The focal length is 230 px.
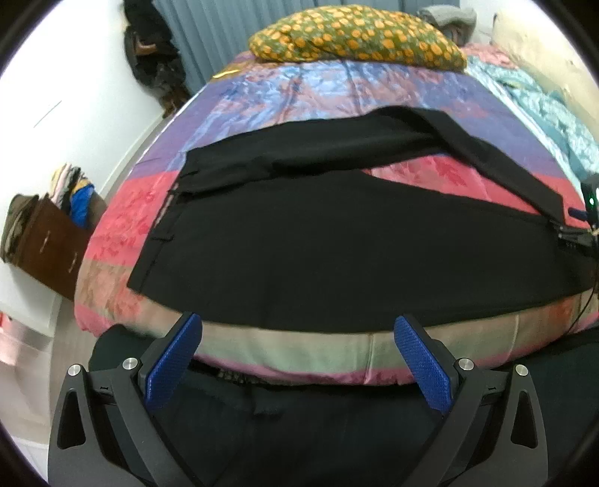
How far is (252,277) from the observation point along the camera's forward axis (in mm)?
267

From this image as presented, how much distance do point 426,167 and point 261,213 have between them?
286 millimetres

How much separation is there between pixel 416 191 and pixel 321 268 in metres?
0.18

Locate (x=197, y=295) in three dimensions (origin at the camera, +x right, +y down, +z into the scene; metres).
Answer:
(-0.125, 0.059, 0.269)

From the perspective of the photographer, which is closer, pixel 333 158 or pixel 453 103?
pixel 333 158

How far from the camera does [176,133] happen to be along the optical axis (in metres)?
0.58

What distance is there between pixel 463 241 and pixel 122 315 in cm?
50.9

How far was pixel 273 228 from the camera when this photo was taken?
0.968 ft

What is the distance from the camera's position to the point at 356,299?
23.4cm

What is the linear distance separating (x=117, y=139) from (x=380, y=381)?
7.946ft

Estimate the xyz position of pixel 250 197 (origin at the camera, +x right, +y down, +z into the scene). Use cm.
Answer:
(-6.8, -7.4, 33.2)

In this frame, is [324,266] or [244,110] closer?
[324,266]

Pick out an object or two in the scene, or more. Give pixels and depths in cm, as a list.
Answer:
- striped bedspread (337,89): 54.7 cm

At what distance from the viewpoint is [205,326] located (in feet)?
0.83

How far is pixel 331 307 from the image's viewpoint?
0.769ft

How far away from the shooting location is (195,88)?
6.626ft

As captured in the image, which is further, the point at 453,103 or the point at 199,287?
the point at 453,103

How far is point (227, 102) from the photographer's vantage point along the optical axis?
2.046ft
